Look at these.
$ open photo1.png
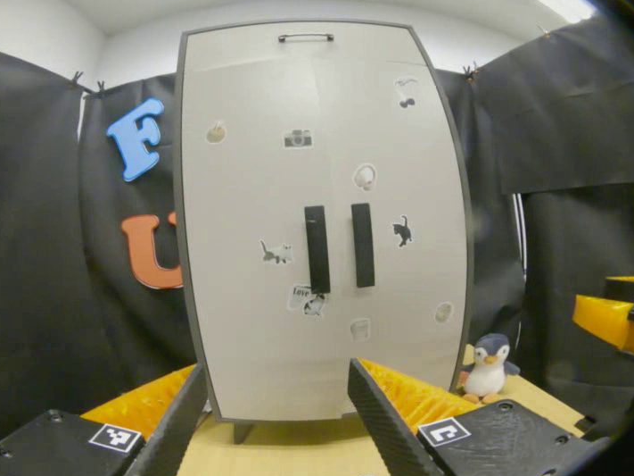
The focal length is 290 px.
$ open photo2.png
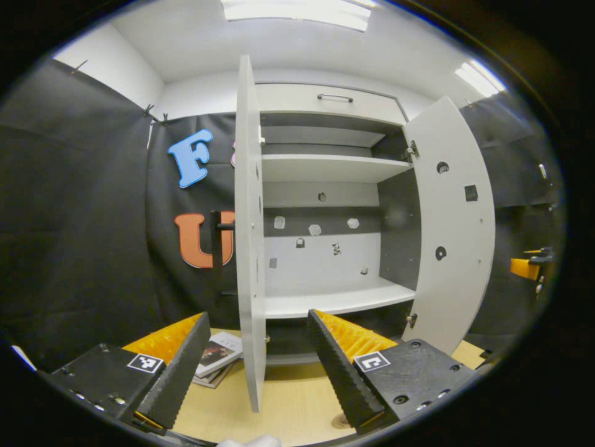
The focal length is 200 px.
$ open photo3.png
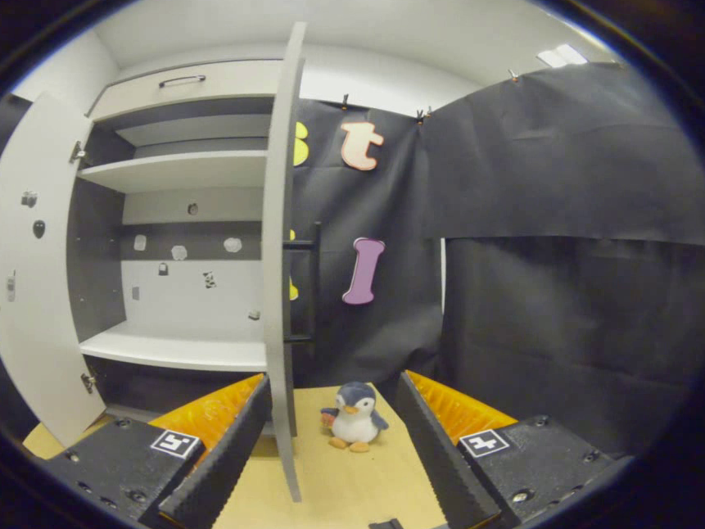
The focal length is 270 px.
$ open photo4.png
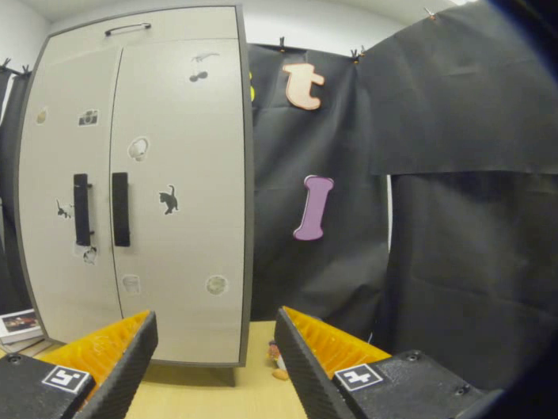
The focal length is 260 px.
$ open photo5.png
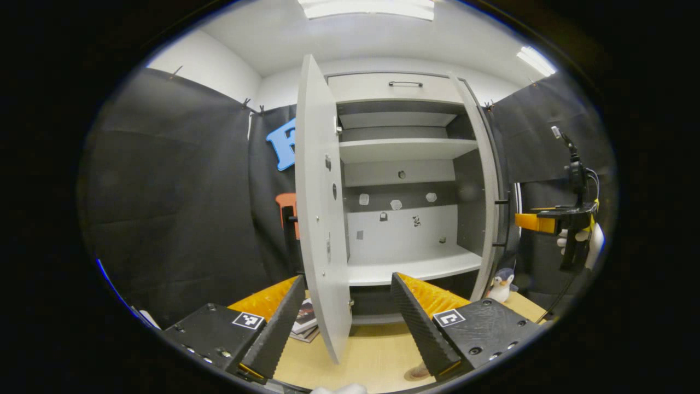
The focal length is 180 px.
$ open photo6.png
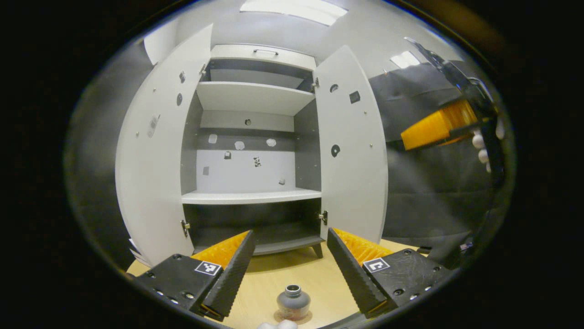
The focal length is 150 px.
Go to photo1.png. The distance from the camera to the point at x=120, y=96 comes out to 81.3cm.
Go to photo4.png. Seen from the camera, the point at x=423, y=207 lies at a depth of 85.3cm.
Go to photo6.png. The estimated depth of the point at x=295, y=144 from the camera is 73.2cm.
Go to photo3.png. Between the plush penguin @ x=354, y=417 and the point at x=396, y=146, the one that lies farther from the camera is the point at x=396, y=146.
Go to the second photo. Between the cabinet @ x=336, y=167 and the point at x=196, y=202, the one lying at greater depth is the point at x=196, y=202.
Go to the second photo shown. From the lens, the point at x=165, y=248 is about 82.0cm away.
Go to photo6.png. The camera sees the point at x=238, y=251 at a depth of 9.8cm.
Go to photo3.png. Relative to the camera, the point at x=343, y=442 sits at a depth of 58.9cm.
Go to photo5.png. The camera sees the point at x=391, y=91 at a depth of 42.5cm.
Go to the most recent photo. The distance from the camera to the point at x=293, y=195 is 45.7cm.
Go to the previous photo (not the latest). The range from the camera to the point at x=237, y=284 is 67.8cm.
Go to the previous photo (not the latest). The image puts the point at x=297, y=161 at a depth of 20.0cm.
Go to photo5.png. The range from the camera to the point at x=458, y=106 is 42.2cm.
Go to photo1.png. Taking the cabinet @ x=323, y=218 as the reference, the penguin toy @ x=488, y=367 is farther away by 10.1cm.
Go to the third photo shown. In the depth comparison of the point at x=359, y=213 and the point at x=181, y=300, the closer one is the point at x=181, y=300.
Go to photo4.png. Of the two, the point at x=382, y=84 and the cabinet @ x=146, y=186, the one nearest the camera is the cabinet @ x=146, y=186.
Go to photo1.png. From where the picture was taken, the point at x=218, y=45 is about 42.6cm away.
